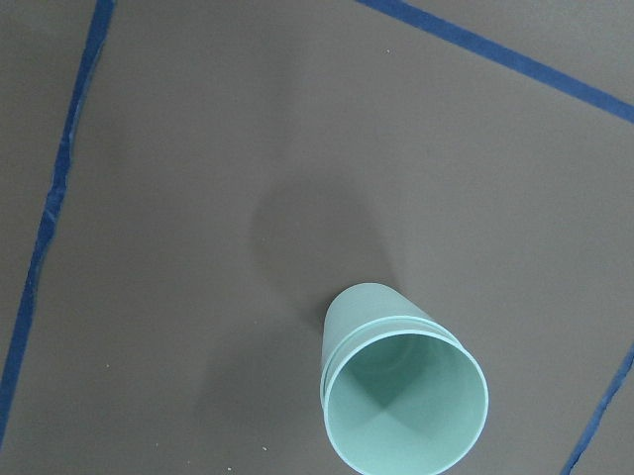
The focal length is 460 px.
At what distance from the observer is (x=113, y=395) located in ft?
0.975

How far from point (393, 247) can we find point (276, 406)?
132mm

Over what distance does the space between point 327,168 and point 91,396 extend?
8.25 inches

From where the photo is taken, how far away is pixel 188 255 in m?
0.280

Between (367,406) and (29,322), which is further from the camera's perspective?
(29,322)

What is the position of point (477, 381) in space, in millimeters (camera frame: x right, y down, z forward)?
(75, 66, 217)

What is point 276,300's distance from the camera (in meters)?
0.292

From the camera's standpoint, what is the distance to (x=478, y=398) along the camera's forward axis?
216 millimetres

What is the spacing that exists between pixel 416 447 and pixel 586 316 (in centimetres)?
16.7

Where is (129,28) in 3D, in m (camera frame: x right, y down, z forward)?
(-0.102, -0.115, 0.249)

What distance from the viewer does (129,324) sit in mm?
287

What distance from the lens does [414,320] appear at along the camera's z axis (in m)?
0.226

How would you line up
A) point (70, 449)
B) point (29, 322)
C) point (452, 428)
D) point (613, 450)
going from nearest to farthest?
point (452, 428) < point (29, 322) < point (70, 449) < point (613, 450)

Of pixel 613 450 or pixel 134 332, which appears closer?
pixel 134 332

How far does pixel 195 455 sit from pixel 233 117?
0.738ft

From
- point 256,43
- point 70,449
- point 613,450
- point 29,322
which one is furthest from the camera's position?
point 613,450

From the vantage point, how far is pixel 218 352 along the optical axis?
11.67 inches

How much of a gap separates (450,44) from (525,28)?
0.148 feet

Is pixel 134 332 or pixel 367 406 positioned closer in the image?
pixel 367 406

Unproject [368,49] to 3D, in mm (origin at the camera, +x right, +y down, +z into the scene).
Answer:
(29, -108, 262)

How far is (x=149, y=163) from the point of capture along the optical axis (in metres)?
0.266

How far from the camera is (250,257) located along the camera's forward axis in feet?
0.931

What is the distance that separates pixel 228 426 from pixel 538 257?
0.233 m
